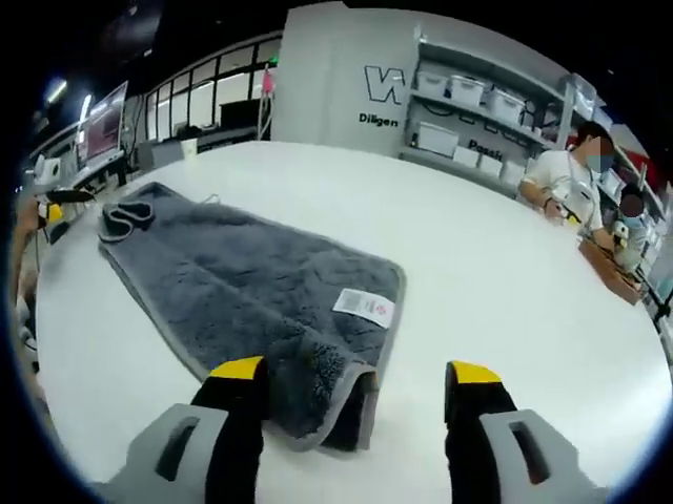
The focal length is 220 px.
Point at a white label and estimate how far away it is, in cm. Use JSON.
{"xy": [372, 307], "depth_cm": 19.4}
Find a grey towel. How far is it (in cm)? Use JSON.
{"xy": [232, 284], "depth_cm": 18.5}
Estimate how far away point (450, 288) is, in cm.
23.8
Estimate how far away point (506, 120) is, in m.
1.241
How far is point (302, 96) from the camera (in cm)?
208.1
